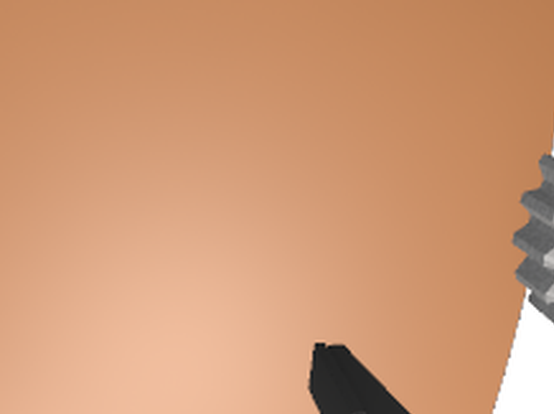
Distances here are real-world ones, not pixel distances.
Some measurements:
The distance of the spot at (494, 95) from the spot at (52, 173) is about 8.8 cm.
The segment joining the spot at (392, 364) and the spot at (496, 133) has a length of 5.5 cm.
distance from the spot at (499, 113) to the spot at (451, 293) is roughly 4.0 cm
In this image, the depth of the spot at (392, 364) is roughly 13.7 cm.
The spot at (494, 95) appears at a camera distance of 12.2 cm.
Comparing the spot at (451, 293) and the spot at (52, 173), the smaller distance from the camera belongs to the spot at (52, 173).
